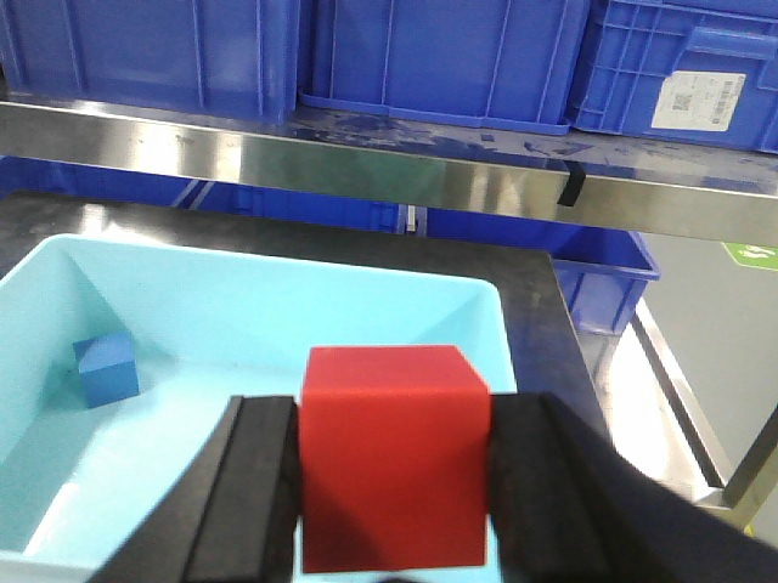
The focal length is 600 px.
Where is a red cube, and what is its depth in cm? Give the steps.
Pixel: (395, 415)
Edges: (302, 460), (485, 457)
Apparent span = √((485 - 302)² + (460 - 457)²) = 183 px
Physical span ≈ 3.2 cm
Distance from the camera = focal length · physical span / apparent span = 600 · 3.2 / 183 = 10.5 cm
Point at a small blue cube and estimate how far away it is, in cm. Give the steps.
Pixel: (106, 357)
Edges: (100, 337), (116, 400)
Apparent span = √((116 - 100)² + (400 - 337)²) = 65 px
Physical span ≈ 4.6 cm
Distance from the camera = focal length · physical span / apparent span = 600 · 4.6 / 65 = 42.5 cm
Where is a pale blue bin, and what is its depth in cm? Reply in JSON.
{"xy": [223, 324], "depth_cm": 44.9}
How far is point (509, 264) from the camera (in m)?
0.644
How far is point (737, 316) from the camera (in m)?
1.902
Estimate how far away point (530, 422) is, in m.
0.097
